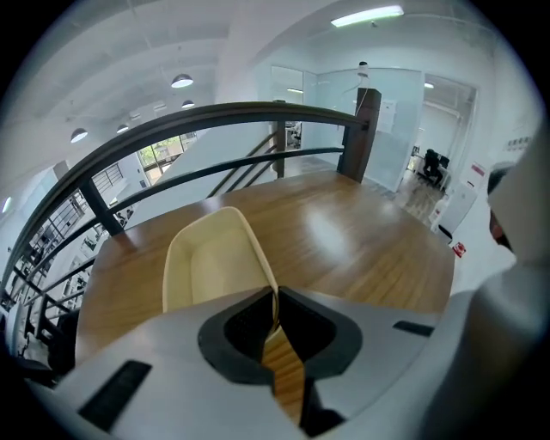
**Question:** quick check: pixel (155,207) or pixel (167,235) closer to cam?
**Answer:** pixel (167,235)

**Question:** Relative to the camera, is the container seen at (210,265) nearer than the spot seen at (360,241)?
**Answer:** yes

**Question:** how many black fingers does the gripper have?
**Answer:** The gripper has two black fingers.

**Question:** Compute the depth of pixel (202,160) in camera coordinates. [centimetres]
**Answer:** around 173.9 centimeters

**Question:** Distance of pixel (301,159) from the lens (centimetres)?
**Answer:** around 371.0 centimeters

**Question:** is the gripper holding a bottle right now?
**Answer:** No, there's no bottle in the gripper.

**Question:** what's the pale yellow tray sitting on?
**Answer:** a brown wooden tabletop

